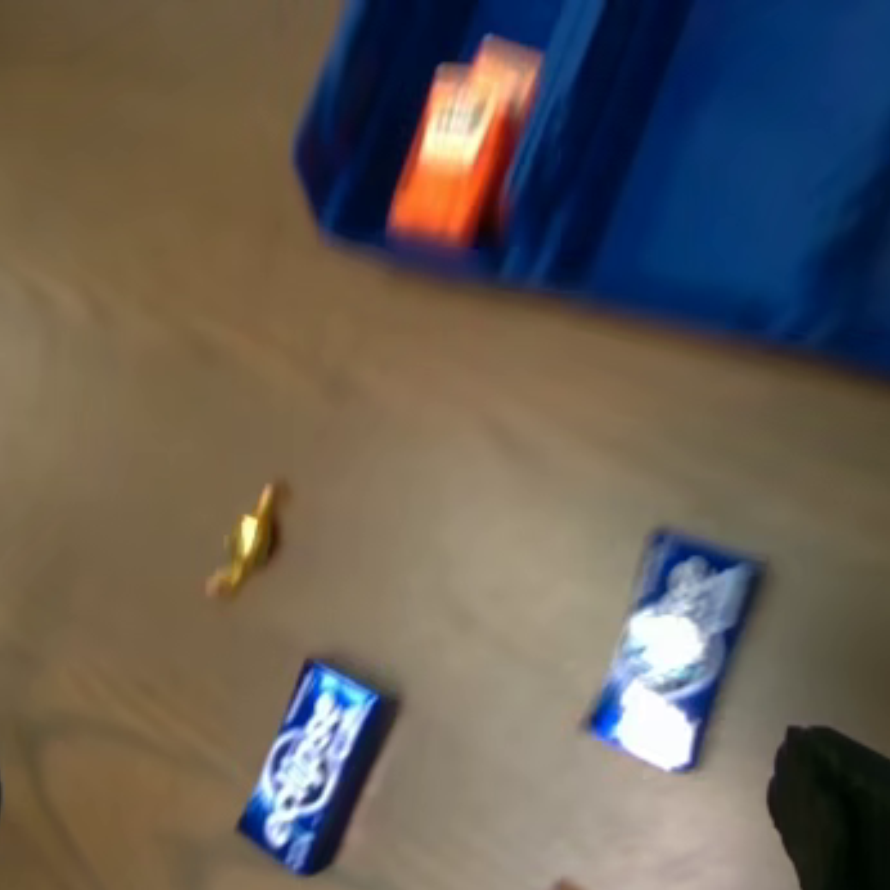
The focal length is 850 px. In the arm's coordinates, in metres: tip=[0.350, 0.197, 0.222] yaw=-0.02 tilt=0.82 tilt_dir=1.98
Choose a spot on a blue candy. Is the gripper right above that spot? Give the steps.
Blue candy: pixel (670, 652)
Where the gripper would land: (646, 700)
Error right in the picture ~ 0.009 m
Error up in the picture ~ 0.016 m
Picture right, in the arm's axes = (cos(yaw), sin(yaw)) = (cos(-0.02), sin(-0.02)) = (1.000, -0.020)
Picture up, in the arm's axes = (-sin(yaw), cos(yaw)) = (0.020, 1.000)
Move = error right * picture right + error up * picture up = 0.009 * (1.000, -0.020) + 0.016 * (0.020, 1.000) = (0.009, 0.016) m
New position = tip + move = (0.350, 0.197) + (0.009, 0.016) = (0.359, 0.213) m
Length of the move = sqrt(0.009**2 + 0.016**2) = 0.018 m
Lined up (within 0.02 m)? 0.018 < 0.02, so yes
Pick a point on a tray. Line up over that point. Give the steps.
Tray: pixel (860, 178)
Where the gripper would land: (646, 700)
Error right in the picture ~ 0.083 m
Error up in the picture ~ 0.189 m
Picture right, in the arm's axes = (cos(yaw), sin(yaw)) = (cos(-0.02), sin(-0.02)) = (1.000, -0.020)
Picture up, in the arm's axes = (-sin(yaw), cos(yaw)) = (0.020, 1.000)
Move = error right * picture right + error up * picture up = 0.083 * (1.000, -0.020) + 0.189 * (0.020, 1.000) = (0.087, 0.187) m
New position = tip + move = (0.350, 0.197) + (0.087, 0.187) = (0.437, 0.384) m
Length of the move = sqrt(0.087**2 + 0.187**2) = 0.206 m
Lined up before the move (within 0.02 m)? 0.206 >= 0.02, so no
